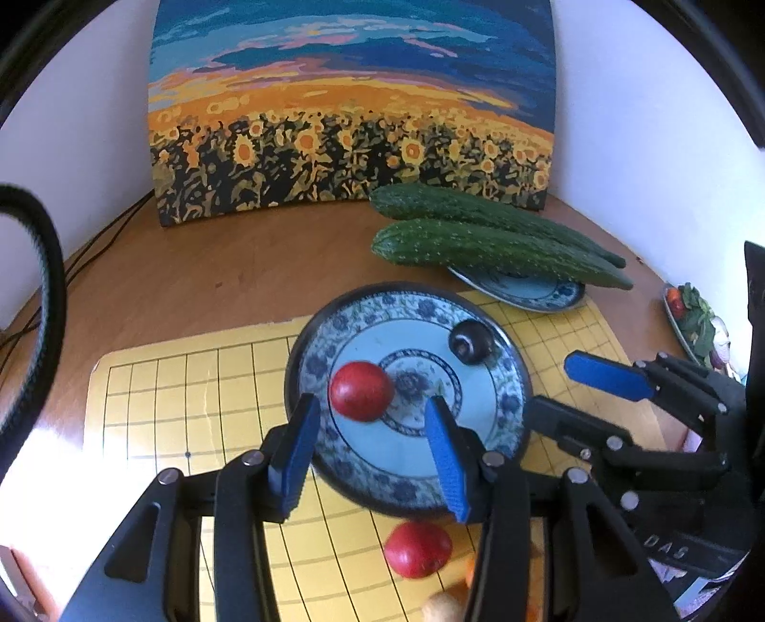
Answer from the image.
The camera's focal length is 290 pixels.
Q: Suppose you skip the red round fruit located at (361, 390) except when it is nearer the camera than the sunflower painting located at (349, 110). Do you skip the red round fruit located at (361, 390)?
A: No.
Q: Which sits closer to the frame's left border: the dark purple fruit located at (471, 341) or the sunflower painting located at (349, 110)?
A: The sunflower painting.
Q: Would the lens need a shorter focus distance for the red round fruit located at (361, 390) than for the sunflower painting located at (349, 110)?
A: Yes.
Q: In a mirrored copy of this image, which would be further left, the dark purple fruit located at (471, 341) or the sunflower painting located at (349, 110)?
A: The dark purple fruit.
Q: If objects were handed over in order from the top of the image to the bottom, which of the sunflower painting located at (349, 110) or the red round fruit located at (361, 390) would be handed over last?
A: The red round fruit.
